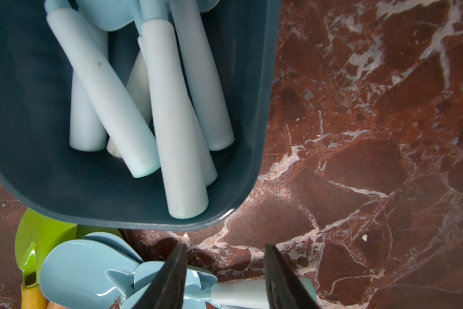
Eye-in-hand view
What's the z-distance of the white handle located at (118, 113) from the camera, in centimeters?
About 11.7 centimeters from the camera.

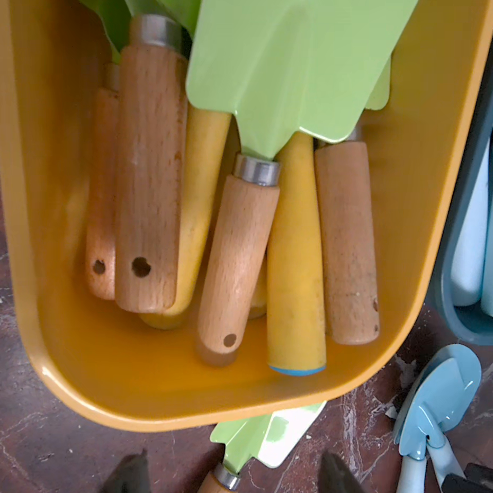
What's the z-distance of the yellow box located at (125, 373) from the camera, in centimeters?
About 14.6 centimeters from the camera.

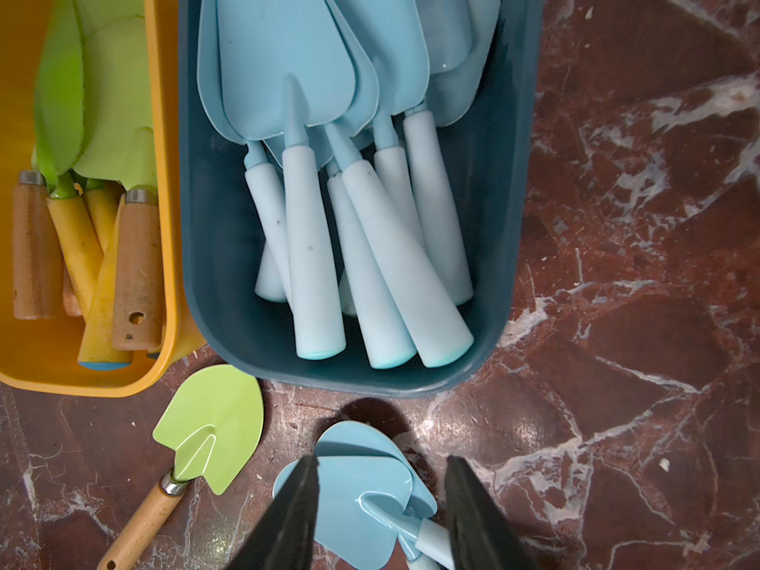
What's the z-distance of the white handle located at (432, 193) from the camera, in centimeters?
About 17.6 centimeters from the camera.

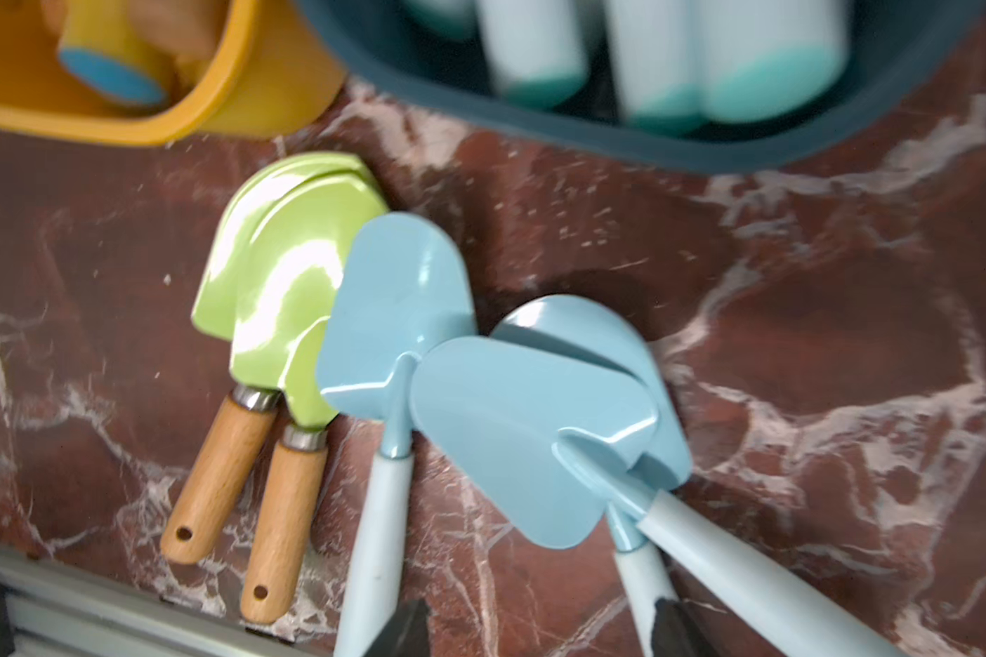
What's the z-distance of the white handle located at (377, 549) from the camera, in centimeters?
About 21.1 centimeters from the camera.

